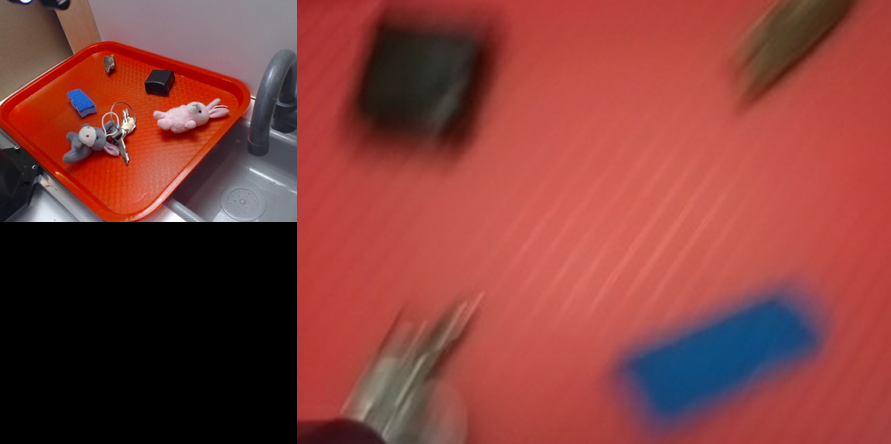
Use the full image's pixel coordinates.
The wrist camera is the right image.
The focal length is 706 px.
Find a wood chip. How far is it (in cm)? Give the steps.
Pixel: (798, 24)
Edges: (773, 8), (815, 49)
Apparent size = sqrt((815 - 773)^2 + (49 - 8)^2) = 59 px
Physical size ≈ 2.3 cm
Depth = focal length * physical size / apparent size = 706 * 2.3 / 59 = 27.5 cm
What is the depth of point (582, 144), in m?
0.264
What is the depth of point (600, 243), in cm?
25.8
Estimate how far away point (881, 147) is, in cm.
27.1
